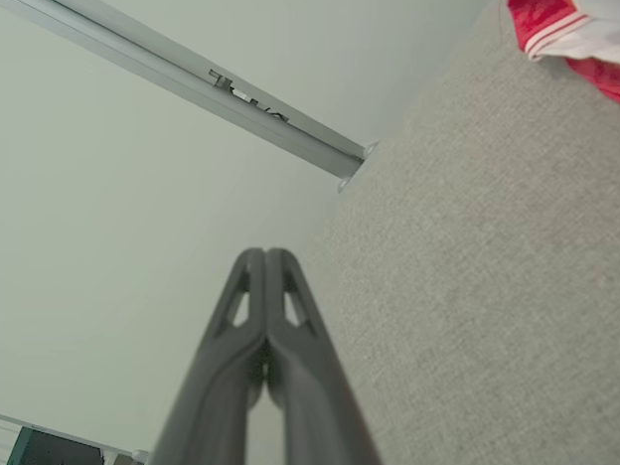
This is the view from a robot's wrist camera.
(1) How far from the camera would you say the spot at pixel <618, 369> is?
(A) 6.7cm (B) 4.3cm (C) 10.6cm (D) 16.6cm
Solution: D
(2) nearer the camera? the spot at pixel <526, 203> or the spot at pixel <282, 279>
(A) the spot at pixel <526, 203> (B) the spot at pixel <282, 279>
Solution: B
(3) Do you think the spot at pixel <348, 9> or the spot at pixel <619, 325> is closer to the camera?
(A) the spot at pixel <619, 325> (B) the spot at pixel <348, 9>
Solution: A
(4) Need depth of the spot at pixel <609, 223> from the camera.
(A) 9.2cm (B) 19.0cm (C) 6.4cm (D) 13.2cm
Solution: B
